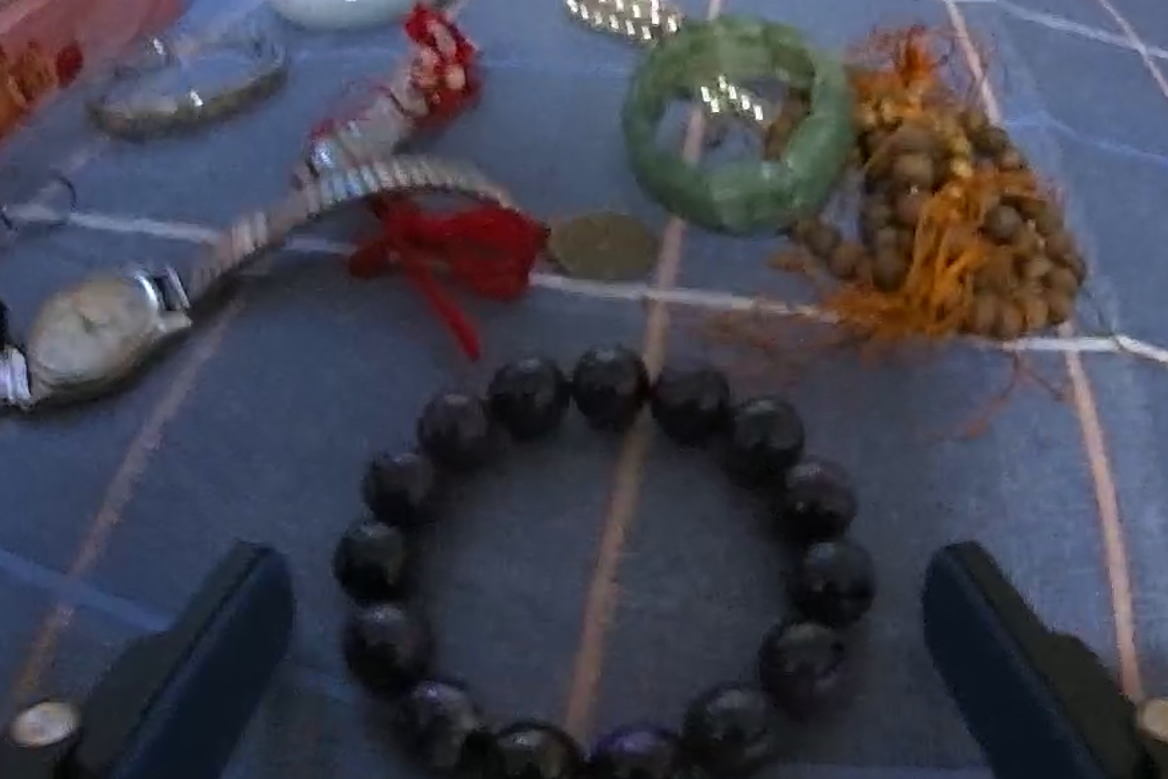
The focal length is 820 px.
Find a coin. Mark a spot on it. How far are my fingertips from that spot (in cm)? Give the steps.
Where the fingertips would meet: at (605, 551), depth ≈ 12.9 cm
Coin: at (599, 248), depth ≈ 17.7 cm
Ahead = object depth − fingertip depth = 17.7 − 12.9 = 4.8 cm
Right of the fingertips ≈ -0.1 cm
Down from the fingertips ≈ -5.3 cm
Distance = √(ahead² + right² + down²) = √(4.8² + (-0.1)² + (-5.3)²) = 7.2 cm
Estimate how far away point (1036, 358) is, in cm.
15.2
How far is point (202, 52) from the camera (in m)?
0.251
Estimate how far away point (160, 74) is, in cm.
24.2
